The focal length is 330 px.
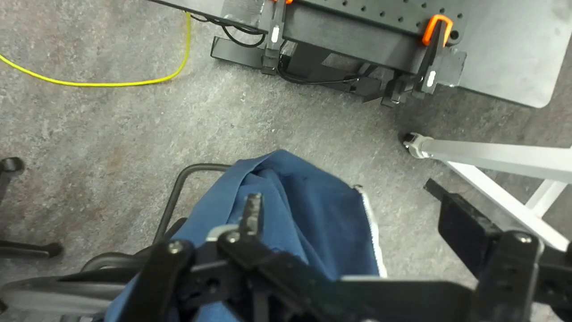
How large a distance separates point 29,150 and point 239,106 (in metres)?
0.774

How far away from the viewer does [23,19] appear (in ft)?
3.819

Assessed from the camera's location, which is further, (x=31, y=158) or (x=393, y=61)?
(x=31, y=158)

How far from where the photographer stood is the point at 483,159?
85.2 cm

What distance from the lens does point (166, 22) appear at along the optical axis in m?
1.197

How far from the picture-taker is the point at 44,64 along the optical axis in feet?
3.884

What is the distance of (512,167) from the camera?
750 millimetres

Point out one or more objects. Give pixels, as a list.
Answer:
- jersey (330, 219)

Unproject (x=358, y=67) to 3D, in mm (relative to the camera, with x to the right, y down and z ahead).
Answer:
(271, -358, 1253)

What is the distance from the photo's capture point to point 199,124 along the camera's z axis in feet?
4.047

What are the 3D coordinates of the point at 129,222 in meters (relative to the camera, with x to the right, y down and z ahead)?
(-0.600, 0.232, 1.246)

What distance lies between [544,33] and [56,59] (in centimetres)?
141.0

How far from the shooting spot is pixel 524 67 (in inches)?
18.37

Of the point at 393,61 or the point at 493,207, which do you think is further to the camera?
the point at 493,207

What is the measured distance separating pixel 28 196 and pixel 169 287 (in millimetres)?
1447

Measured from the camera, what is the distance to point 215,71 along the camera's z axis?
1.225m

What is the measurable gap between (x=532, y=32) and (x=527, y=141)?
3.600 ft

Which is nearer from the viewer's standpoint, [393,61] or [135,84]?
[393,61]
